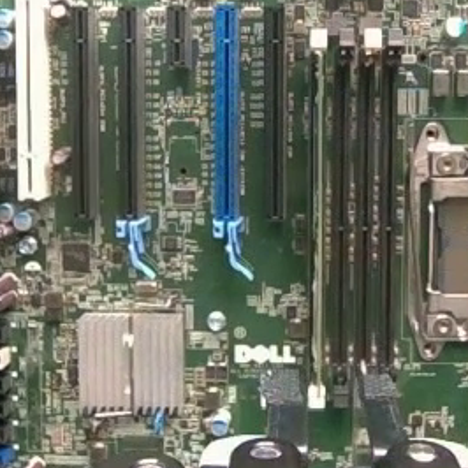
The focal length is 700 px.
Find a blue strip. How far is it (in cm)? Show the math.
Pixel: (224, 117)
Edge pixels: (219, 4), (233, 268)
Apparent size = sqrt((233 - 219)^2 + (268 - 4)^2) = 264 px
Physical size ≈ 11.1 cm
Distance from the camera = focal length * physical size / apparent size = 700 * 11.1 / 264 = 29.4 cm
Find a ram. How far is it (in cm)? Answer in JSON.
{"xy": [321, 215], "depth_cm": 28.8}
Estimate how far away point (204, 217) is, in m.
0.306
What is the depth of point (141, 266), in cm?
29.1
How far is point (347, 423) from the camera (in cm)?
30.9
